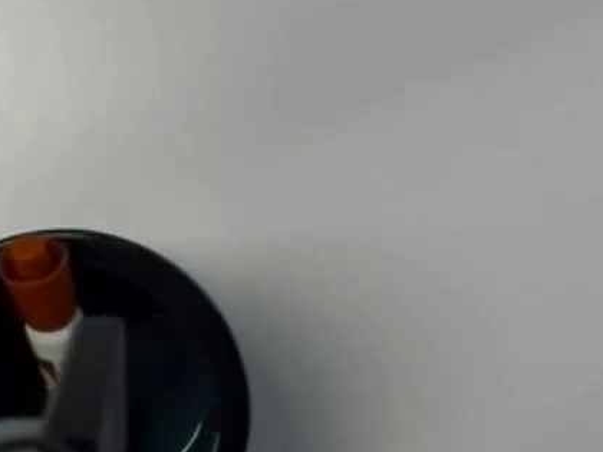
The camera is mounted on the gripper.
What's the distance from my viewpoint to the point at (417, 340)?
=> 38.7 cm
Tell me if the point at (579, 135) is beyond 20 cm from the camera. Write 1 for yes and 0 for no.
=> 1
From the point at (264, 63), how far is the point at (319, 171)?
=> 4.4 cm
